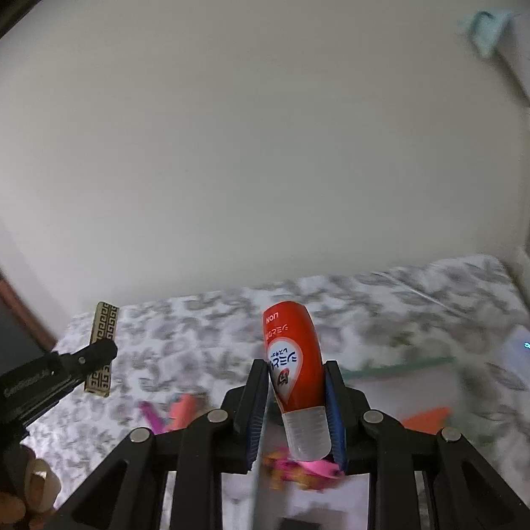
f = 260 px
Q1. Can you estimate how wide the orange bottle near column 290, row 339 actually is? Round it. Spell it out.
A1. one inch

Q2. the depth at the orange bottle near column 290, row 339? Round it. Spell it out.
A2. four inches

